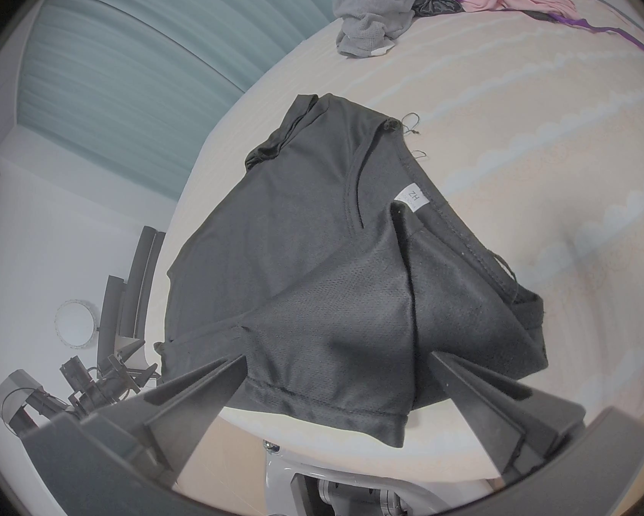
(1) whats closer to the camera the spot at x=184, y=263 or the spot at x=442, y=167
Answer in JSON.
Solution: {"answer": "spot at x=442, y=167"}
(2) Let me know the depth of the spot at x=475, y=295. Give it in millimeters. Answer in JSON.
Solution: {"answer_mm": 84}
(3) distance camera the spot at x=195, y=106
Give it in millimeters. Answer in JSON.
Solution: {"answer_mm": 1149}
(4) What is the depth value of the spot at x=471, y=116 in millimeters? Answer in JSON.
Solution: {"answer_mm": 114}
